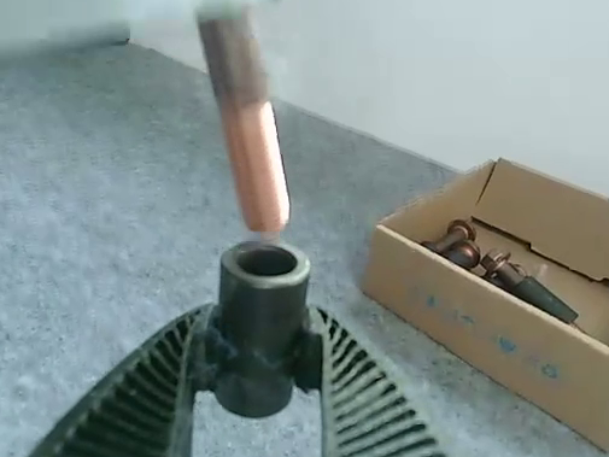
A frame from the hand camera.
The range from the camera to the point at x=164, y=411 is 0.091 m.
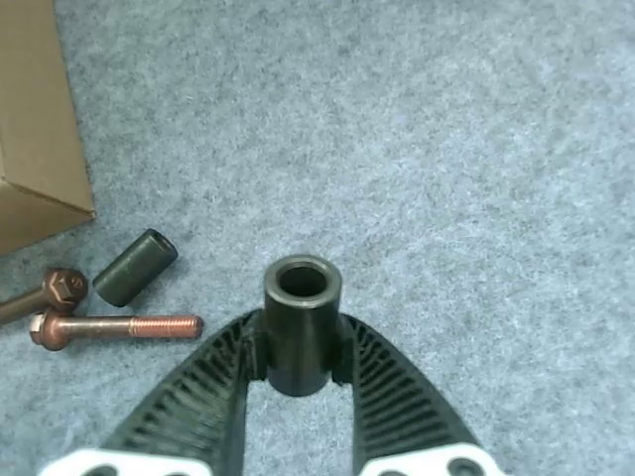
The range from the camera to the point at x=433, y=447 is 0.079 m.
